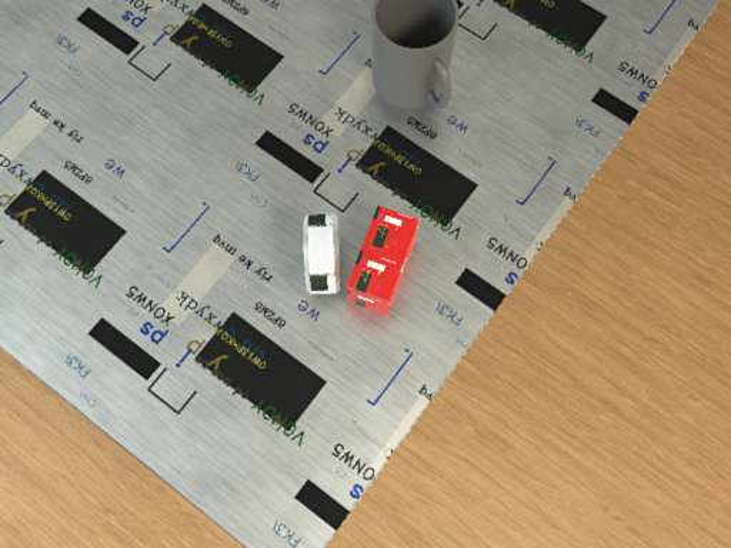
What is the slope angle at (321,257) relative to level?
25°
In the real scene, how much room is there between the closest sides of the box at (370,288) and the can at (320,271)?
0.3 inches
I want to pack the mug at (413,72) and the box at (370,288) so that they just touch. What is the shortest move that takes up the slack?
5.6 inches
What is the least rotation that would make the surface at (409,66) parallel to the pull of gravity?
0°
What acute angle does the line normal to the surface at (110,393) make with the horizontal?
90°
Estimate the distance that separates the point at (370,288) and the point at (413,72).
9.7 inches
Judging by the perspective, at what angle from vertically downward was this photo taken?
18°
